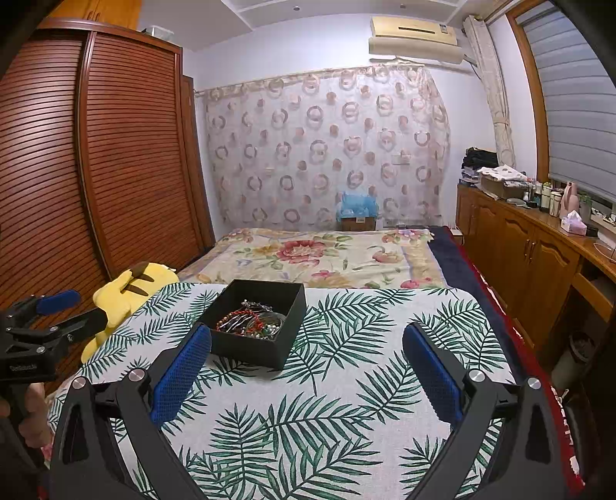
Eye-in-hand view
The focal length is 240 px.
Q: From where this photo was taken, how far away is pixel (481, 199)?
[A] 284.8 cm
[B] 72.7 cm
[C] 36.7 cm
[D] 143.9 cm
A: D
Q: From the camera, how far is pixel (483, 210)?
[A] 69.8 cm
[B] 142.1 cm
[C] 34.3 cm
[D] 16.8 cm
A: B
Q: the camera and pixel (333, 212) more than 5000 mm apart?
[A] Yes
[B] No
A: B
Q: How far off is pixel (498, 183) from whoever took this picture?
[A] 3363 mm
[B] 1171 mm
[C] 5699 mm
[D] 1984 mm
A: B
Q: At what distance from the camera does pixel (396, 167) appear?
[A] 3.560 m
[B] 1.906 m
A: B
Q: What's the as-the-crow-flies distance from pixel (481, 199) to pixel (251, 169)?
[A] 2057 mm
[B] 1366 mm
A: A
